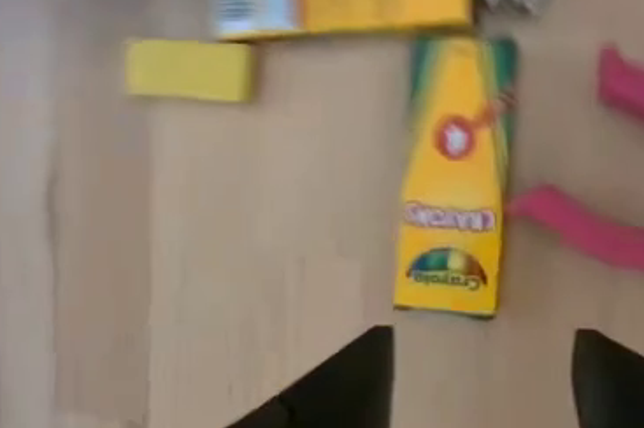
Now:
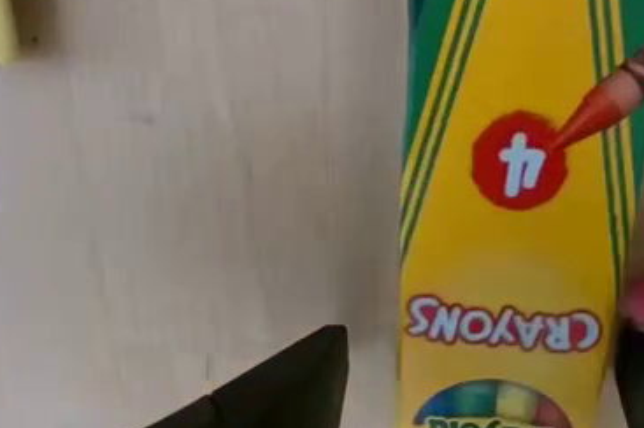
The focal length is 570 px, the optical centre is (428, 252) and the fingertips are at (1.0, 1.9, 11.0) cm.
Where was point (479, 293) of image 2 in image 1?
[438, 200]
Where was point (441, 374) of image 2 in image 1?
[420, 245]
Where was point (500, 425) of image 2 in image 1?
[450, 275]
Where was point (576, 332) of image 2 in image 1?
[484, 220]
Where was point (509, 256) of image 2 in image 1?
[451, 182]
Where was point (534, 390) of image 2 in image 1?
[466, 253]
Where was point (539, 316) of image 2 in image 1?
[466, 212]
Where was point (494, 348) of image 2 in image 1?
[445, 229]
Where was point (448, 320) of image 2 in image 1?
[423, 214]
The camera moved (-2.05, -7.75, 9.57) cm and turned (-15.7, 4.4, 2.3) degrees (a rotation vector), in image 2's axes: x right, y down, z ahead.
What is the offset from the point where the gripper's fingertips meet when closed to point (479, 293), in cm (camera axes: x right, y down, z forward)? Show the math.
Same point in image 1: (438, 200)
Lens distortion: small
Without the rotation = (438, 200) rotated by (15.7, -4.4, -2.3) degrees = (388, 34)
Shift in y = 34 − 293 = -259 px
Pixels from centre = 34 − 252 = -218 px
Depth = (focal length × move down − pixels from centre × move ahead) ÷ shift = (570 × (-7.75) − (-218) × 9.57) ÷ (-259) = (-4417.5 − (-2086.26)) ÷ (-259) = -2331.24 ÷ (-259) = 9.0 cm
Right of the camera = (x − centre x) × depth ÷ focal length = (479 − 428) × 9.0 ÷ 570 = 0.8 cm
Down from the camera = (y − centre y) × depth ÷ focal length = (293 − 252) × 9.0 ÷ 570 = 0.6 cm
Offset = (right, down, depth) − fingertips = (0.8, 0.6, 9.0) − (1.0, 1.9, 11.0) = (-0.2, -1.3, -2.0) cm
Would the fingertips close on that exact spot? no
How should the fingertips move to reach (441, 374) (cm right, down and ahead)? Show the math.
Same point in image 1: (420, 245)
Lens distortion: small
Without the rotation = (420, 245) rotated by (15.7, -4.4, -2.3) degrees = (371, 85)
Shift in y = 85 − 374 = -289 px
Pixels from centre = 85 − 252 = -167 px
Depth = (focal length × move down − pixels from centre × move ahead) ÷ shift = (570 × (-7.75) − (-167) × 9.57) ÷ (-289) = (-4417.5 − (-1598.19)) ÷ (-289) = -2819.31 ÷ (-289) = 9.8 cm
Right of the camera = (x − centre x) × depth ÷ focal length = (441 − 428) × 9.8 ÷ 570 = 0.2 cm
Down from the camera = (y − centre y) × depth ÷ focal length = (374 − 252) × 9.8 ÷ 570 = 2.1 cm
Offset = (right, down, depth) − fingertips = (0.2, 2.1, 9.8) − (1.0, 1.9, 11.0) = (-0.8, 0.2, -1.2) cm
Would the fingertips close on that exact spot? yes
